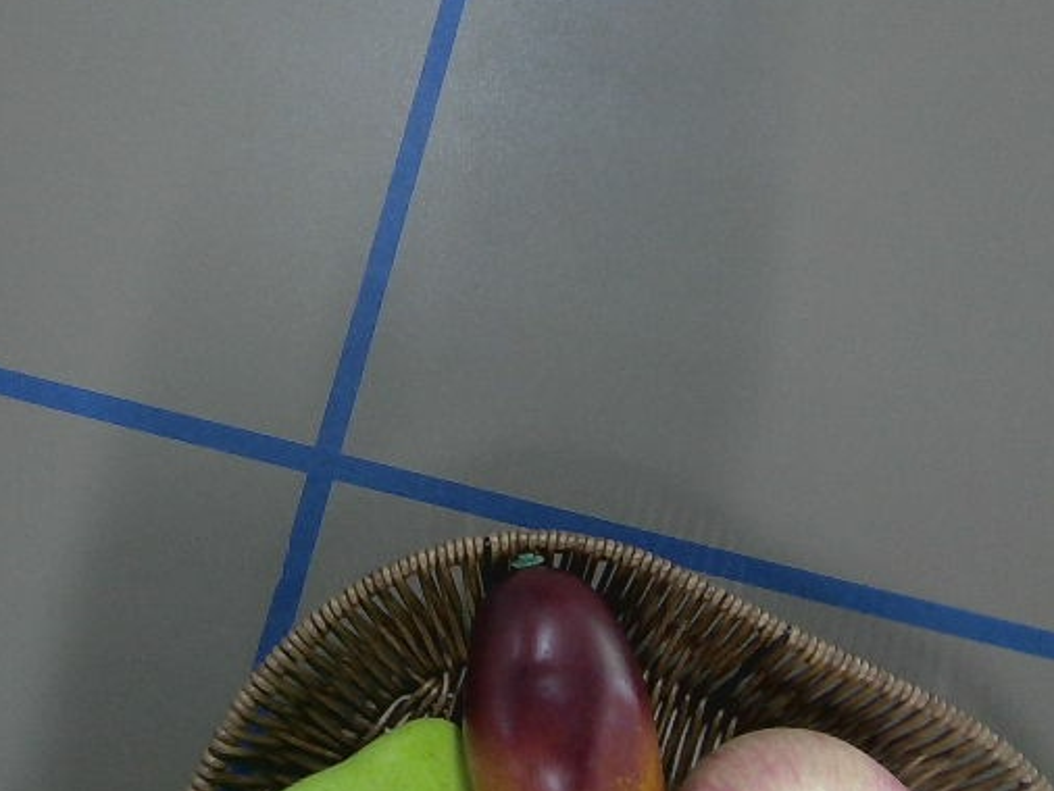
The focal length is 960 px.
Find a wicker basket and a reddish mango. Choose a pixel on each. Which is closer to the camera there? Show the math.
Wicker basket: pixel (375, 658), depth ≈ 33.6 cm
Reddish mango: pixel (557, 708), depth ≈ 28.4 cm
Comparison: 28.4 < 33.6
Answer: reddish mango
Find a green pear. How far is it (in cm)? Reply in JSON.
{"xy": [413, 762], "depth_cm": 30.4}
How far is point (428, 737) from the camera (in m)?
0.313
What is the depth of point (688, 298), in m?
0.388
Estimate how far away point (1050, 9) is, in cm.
42.4
